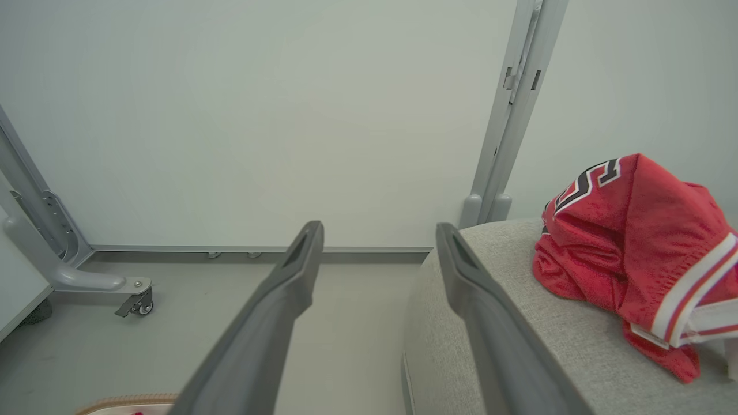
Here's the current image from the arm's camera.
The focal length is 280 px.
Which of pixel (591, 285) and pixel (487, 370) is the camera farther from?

Pixel (591, 285)

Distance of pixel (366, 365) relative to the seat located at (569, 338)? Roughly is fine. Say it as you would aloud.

Forty-two centimetres

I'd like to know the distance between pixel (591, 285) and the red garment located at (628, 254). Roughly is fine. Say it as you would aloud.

Four centimetres

